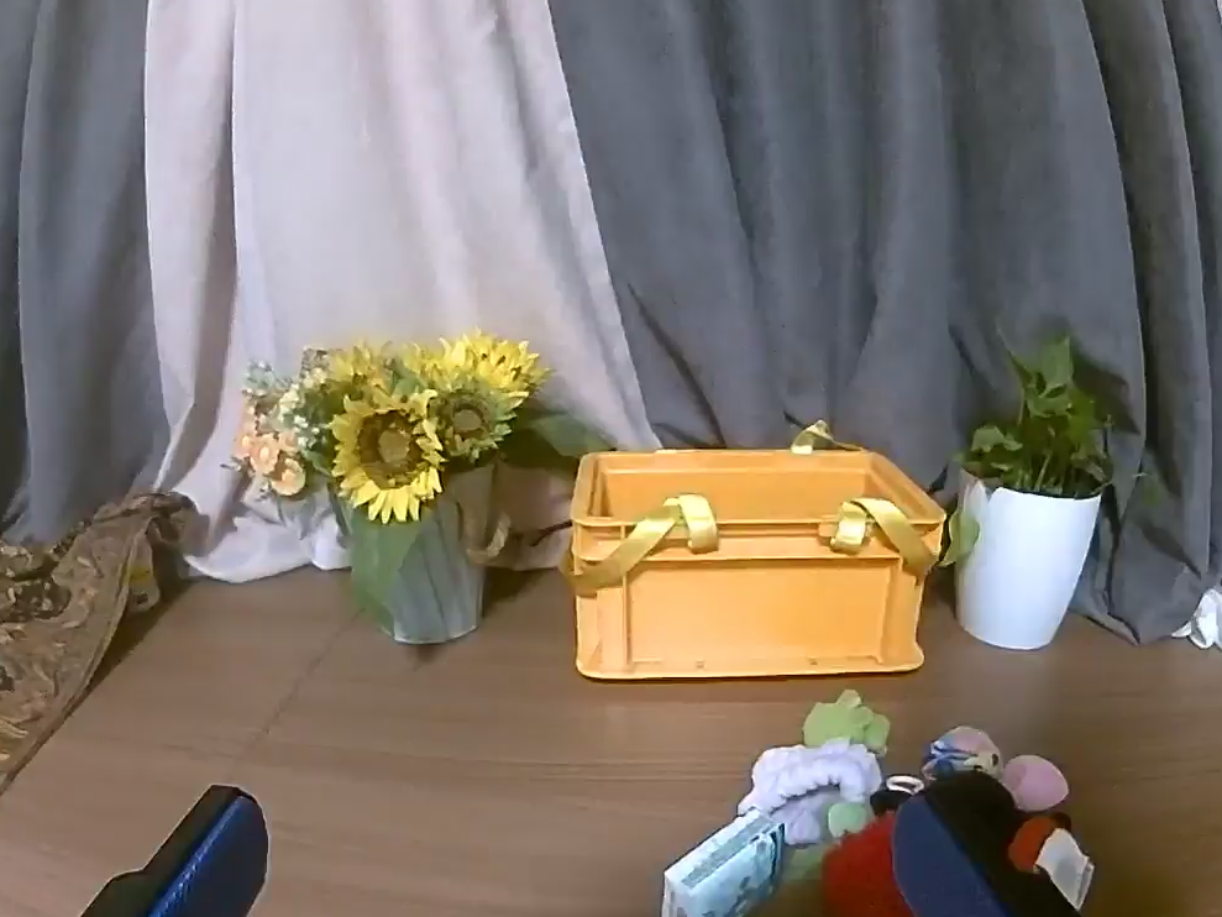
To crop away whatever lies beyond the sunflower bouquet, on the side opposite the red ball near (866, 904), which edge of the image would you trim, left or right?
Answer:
left
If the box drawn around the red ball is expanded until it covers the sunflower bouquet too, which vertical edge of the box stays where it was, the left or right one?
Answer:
right
